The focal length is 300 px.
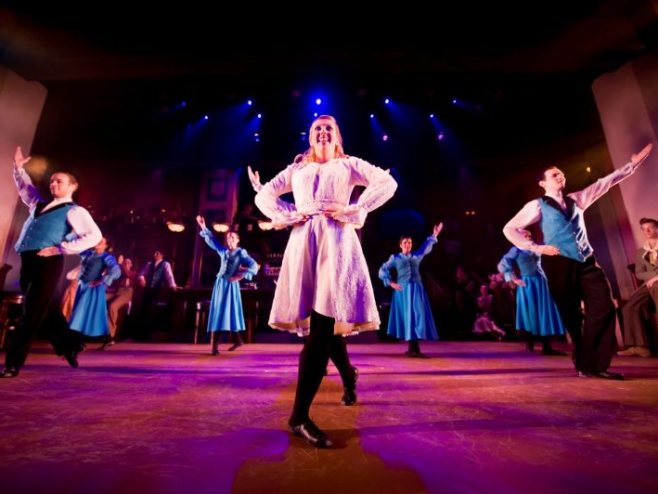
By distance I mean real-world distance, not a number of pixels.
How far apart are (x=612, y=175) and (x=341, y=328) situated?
313 cm

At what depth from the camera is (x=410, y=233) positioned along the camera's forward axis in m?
13.0

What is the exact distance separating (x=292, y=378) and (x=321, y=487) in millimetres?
2011

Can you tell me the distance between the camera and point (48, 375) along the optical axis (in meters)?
2.64

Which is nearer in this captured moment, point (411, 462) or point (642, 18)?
point (411, 462)

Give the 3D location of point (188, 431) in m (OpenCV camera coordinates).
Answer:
(-0.65, 0.85, 1.38)

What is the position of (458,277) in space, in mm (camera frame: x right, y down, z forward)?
(4240, 995, 10257)

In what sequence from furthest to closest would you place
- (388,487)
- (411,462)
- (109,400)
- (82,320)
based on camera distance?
(82,320), (109,400), (411,462), (388,487)

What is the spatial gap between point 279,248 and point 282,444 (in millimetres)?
10256

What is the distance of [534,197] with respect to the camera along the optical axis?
10.9m

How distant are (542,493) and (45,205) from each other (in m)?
4.13

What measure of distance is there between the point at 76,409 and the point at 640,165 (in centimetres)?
820

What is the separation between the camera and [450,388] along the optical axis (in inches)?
96.0

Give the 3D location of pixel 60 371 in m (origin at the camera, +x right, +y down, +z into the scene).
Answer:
(-2.64, 1.22, 2.86)

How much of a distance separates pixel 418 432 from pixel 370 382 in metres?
1.32

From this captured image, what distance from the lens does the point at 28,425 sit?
1.38m

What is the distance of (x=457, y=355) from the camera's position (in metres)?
4.88

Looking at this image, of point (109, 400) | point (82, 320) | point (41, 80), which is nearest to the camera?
point (109, 400)

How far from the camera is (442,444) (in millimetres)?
1293

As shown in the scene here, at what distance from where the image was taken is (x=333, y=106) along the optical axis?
27.1ft

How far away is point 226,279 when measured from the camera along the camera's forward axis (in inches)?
195

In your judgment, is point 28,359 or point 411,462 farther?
point 28,359

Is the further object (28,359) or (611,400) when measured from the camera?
(28,359)
